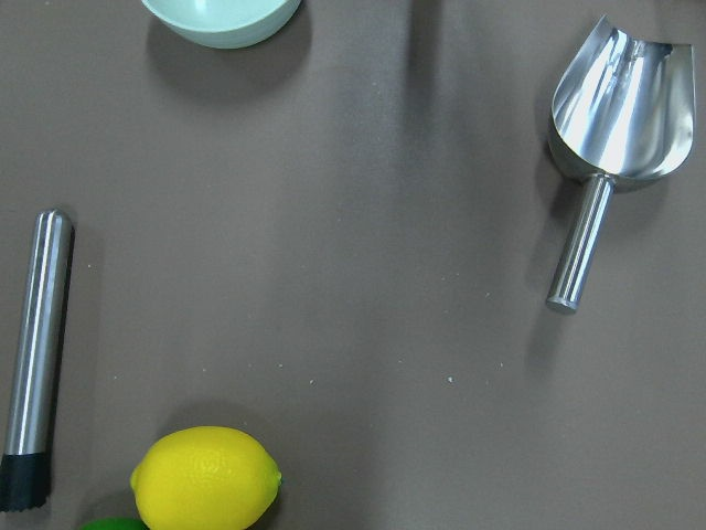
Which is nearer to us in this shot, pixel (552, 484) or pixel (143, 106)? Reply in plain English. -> I'd say pixel (552, 484).
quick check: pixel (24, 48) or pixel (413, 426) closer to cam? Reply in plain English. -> Pretty sure it's pixel (413, 426).
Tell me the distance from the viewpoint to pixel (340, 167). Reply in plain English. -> Depth: 38.7cm.
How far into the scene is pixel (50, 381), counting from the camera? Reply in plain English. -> 35.7cm, roughly.
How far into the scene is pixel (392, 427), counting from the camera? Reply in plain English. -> I'd estimate 35.1cm.
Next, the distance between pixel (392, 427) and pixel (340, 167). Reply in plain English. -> The distance is about 19.3cm.
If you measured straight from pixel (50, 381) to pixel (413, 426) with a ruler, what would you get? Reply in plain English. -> They're about 25.6cm apart.
